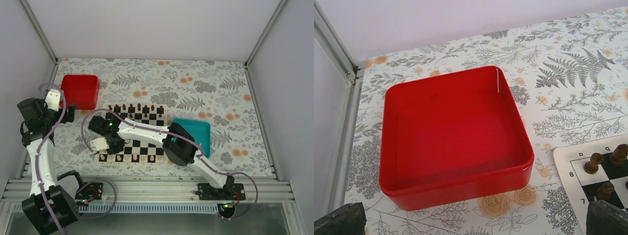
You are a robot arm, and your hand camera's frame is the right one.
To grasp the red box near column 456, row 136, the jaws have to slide left.
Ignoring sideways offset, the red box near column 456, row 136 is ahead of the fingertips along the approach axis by 252 mm.
